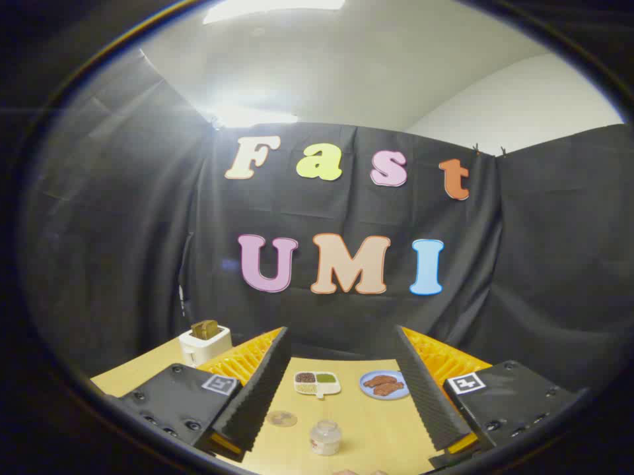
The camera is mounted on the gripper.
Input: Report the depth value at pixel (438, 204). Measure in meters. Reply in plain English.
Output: Looking through the camera, pixel (438, 204) is about 0.942 m away.
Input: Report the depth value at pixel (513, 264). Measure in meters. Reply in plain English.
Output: From where the picture was taken, pixel (513, 264) is about 0.698 m away.
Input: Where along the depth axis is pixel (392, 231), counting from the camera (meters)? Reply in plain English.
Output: Pixel (392, 231) has a depth from the camera of 0.939 m.
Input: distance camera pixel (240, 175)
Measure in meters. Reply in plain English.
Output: The photo places pixel (240, 175) at a depth of 1.082 m.
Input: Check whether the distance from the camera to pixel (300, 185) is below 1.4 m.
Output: yep
